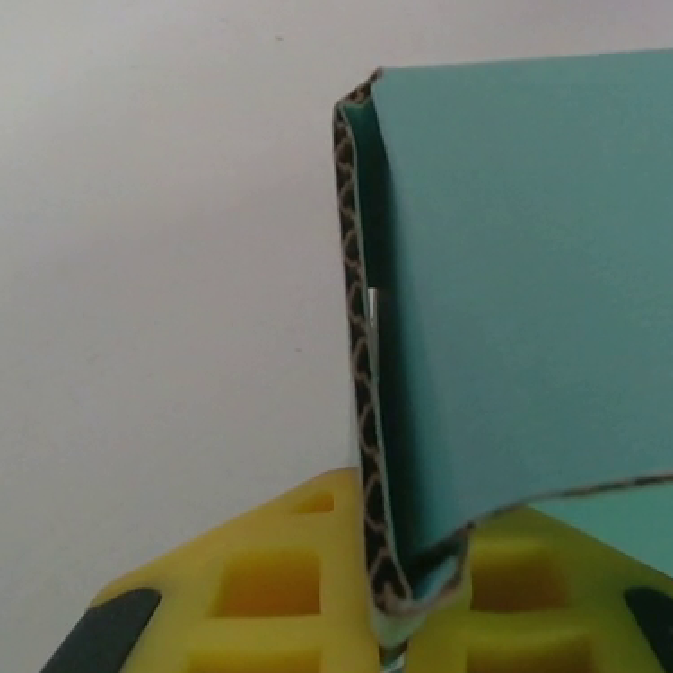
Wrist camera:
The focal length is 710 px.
Work out how much the end effector should move sideways and vertically to point at the paper box at x=657, y=273. Answer: Right by 2.9cm / up by 3.8cm.
